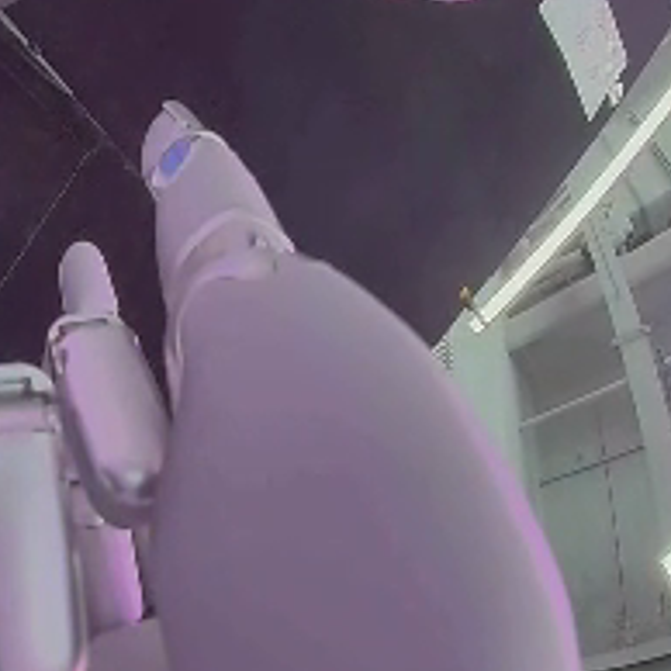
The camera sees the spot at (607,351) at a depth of 2.77m.
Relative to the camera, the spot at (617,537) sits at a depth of 2.45m.
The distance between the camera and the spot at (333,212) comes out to 1.09m.
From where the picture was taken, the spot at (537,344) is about 3.12m away.
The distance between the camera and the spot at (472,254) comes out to 1.24m.
